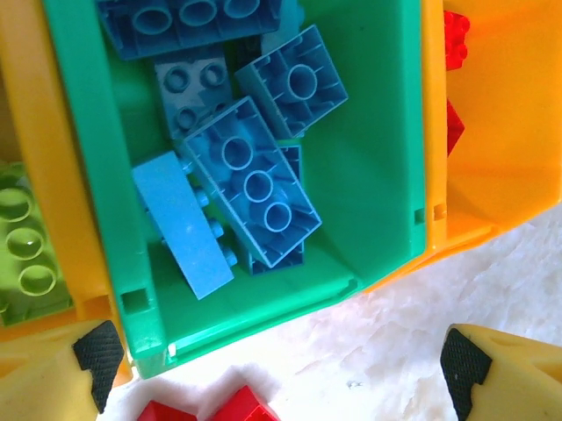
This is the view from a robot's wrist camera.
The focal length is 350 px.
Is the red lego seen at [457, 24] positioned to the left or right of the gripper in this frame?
right

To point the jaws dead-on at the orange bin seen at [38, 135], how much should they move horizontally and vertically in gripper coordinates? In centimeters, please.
5.8 left / 5.3 up

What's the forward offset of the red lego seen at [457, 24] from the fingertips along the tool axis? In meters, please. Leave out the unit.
0.174

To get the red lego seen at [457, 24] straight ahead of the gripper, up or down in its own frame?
up

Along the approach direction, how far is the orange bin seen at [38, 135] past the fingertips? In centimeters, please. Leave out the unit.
1.2

